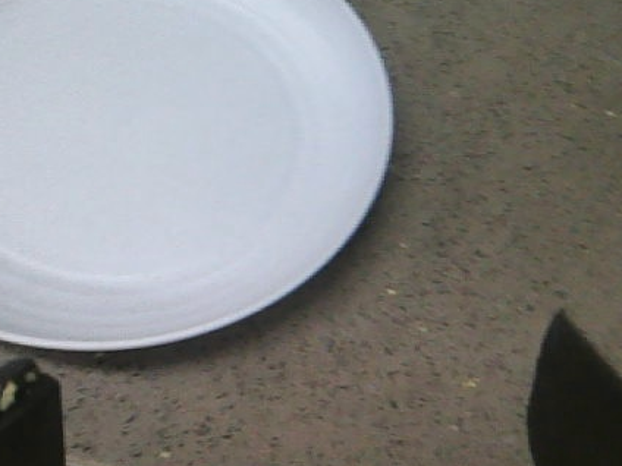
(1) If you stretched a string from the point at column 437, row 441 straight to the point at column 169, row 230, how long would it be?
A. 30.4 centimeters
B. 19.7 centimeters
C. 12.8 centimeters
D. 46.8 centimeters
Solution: C.
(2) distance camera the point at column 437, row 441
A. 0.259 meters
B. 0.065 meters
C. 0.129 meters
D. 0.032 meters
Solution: A.
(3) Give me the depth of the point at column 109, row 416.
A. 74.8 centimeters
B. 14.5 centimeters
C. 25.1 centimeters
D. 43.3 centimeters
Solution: C.
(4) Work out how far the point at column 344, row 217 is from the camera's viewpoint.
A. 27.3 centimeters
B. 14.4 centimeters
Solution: A.
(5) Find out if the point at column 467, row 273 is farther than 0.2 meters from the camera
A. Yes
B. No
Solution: A.
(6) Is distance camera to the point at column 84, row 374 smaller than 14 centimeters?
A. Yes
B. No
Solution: B.
